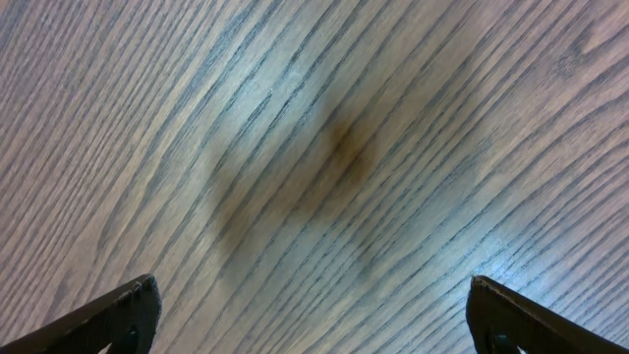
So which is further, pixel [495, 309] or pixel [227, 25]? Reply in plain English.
Of pixel [495, 309] and pixel [227, 25], the one sitting further away is pixel [227, 25].
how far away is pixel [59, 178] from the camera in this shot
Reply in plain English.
Pixel [59, 178] has a depth from the camera of 16.2 cm.
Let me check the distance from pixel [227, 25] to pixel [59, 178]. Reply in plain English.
The straight-line distance between pixel [227, 25] and pixel [59, 178] is 11.6 cm.
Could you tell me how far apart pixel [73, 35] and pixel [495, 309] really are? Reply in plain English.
The vector from pixel [73, 35] to pixel [495, 309] has a length of 19.8 cm.
